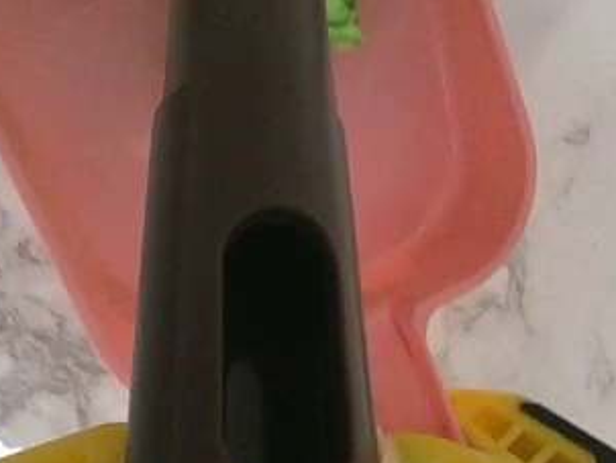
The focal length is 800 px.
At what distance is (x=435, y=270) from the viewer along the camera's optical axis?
25.1 cm

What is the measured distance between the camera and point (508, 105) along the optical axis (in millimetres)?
252

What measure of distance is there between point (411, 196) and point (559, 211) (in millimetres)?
75

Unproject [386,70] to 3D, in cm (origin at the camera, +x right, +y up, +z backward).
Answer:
(2.4, 4.9, -24.5)

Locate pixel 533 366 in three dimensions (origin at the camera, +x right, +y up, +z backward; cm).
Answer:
(8.9, -5.3, -32.4)

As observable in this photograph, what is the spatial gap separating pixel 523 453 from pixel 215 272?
0.181 metres

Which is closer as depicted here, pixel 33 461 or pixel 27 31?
pixel 33 461

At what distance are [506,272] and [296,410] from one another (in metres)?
0.233

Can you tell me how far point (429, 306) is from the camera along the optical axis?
0.773 ft

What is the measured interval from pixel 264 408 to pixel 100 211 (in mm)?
142

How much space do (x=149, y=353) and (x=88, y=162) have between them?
0.472ft

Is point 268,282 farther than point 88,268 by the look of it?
No

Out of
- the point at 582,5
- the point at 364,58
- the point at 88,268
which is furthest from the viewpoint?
the point at 582,5

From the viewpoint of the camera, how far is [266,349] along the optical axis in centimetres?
8.5

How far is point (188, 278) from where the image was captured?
76 mm

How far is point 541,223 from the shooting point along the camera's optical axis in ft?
0.991

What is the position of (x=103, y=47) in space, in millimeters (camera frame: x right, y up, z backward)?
(-53, 47, -201)

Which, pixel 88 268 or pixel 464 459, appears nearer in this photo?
pixel 464 459

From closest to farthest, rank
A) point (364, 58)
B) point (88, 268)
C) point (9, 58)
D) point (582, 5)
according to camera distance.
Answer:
point (9, 58)
point (88, 268)
point (364, 58)
point (582, 5)

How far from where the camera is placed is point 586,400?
349 mm

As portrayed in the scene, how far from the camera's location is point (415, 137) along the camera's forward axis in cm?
25.7

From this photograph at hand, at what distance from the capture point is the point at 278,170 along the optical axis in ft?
0.279
